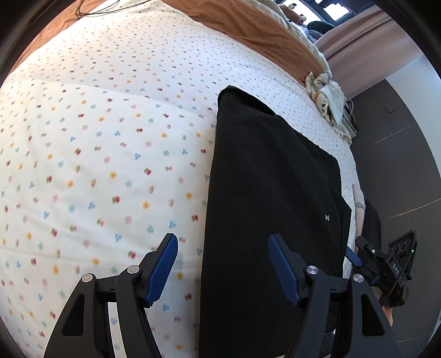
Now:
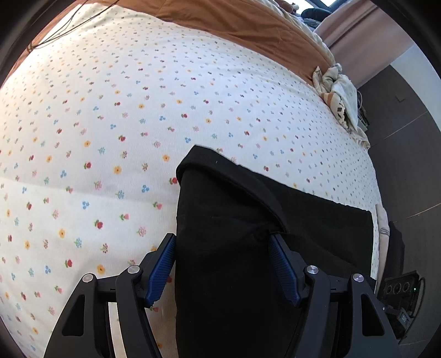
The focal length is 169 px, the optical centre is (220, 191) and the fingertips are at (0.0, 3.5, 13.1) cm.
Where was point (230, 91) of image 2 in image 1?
[240, 77]
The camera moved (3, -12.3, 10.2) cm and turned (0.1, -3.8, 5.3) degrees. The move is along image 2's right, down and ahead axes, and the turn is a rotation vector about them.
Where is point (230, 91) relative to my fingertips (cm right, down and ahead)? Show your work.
Same point in image 1: (240, 77)
Lens distortion: too large to triangulate
Estimated depth ≈ 24.4 cm
Right of the camera ≈ 1.6 cm
Down from the camera ≈ -16.5 cm
Offset = (right, down, depth) - fingertips = (1.6, -16.5, 24.4) - (0.0, 3.5, 13.1) = (1.6, -20.0, 11.3) cm
Is that point where the fingertips would close? no
